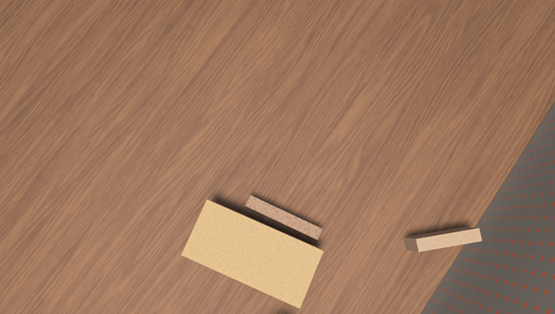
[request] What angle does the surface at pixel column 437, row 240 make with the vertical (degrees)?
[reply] 90 degrees
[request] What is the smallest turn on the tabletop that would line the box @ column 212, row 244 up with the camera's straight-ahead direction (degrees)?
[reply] 68 degrees
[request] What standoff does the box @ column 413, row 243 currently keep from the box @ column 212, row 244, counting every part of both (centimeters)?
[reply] 16cm
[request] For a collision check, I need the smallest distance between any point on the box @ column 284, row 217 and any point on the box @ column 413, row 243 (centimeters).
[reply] 16cm
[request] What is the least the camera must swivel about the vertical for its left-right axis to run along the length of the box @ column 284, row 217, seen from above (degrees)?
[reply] 25 degrees
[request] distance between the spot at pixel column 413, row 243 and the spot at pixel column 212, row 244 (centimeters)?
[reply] 35cm
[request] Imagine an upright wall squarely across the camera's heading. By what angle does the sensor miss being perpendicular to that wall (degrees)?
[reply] 9 degrees
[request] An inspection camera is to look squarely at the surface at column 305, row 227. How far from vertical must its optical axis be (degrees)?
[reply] 0 degrees
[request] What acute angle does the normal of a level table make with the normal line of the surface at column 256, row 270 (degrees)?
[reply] 0 degrees
